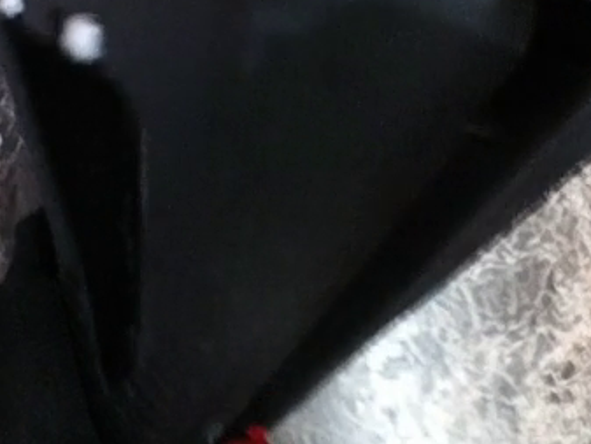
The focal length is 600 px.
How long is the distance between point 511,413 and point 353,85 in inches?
4.20

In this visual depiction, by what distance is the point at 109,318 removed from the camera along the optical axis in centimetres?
6.2

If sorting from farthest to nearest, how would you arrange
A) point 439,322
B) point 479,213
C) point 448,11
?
point 439,322 → point 479,213 → point 448,11

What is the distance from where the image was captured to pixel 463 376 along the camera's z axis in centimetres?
11.7

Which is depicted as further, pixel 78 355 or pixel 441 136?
pixel 78 355

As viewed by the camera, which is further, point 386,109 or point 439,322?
point 439,322

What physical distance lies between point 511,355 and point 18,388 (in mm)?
96

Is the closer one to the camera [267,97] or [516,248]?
[267,97]

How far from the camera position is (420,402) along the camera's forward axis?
114 millimetres

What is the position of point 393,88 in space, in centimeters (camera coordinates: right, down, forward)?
(0.6, -0.8, 3.4)

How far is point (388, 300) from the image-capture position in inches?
2.38

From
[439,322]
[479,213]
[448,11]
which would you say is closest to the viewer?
[448,11]

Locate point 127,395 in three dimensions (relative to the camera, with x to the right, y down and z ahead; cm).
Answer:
(-1.9, 2.0, 6.5)

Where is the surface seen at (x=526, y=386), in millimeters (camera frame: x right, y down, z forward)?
(50, 35, 120)

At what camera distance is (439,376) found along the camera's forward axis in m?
0.12

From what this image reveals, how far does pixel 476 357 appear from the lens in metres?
0.12

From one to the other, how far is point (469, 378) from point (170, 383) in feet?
0.25

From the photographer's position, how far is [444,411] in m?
0.12

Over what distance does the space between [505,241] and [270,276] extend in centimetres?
9.2

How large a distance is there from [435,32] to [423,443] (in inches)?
3.92

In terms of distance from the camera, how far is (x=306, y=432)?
10.8 cm

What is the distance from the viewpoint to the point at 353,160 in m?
0.04
